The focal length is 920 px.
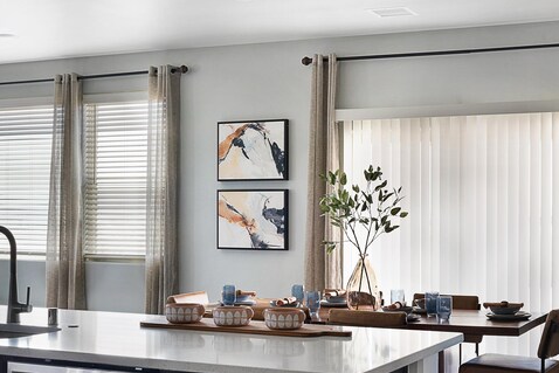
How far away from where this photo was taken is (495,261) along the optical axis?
667cm

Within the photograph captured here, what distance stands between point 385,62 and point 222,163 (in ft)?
5.29

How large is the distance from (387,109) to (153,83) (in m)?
2.13

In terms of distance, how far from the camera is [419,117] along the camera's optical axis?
6.90 metres

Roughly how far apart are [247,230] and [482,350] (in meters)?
2.14

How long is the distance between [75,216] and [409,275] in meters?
3.14

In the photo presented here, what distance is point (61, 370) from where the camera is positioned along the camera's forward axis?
3175 mm

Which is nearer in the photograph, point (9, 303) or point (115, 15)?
point (9, 303)

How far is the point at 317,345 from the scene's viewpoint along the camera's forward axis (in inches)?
130

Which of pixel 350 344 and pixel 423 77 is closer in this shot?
pixel 350 344

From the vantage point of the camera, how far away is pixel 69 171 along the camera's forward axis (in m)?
8.34

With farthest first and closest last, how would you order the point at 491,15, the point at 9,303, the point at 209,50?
the point at 209,50 > the point at 491,15 > the point at 9,303

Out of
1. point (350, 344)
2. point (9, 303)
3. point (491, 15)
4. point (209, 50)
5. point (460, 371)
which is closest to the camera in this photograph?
point (350, 344)

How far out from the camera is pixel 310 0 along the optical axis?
6.07m

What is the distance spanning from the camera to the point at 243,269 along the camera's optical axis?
764cm

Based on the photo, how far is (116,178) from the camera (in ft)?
26.9

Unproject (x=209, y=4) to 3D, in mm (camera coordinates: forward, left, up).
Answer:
(6243, 468, 1230)

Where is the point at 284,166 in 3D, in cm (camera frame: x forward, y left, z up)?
(743, -4, 16)

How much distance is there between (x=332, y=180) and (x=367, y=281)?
712 millimetres

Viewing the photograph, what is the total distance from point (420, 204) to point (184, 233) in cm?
214

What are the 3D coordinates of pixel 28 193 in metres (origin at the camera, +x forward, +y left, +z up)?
(8.76, 2.36, -0.07)

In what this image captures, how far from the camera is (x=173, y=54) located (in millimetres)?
7969
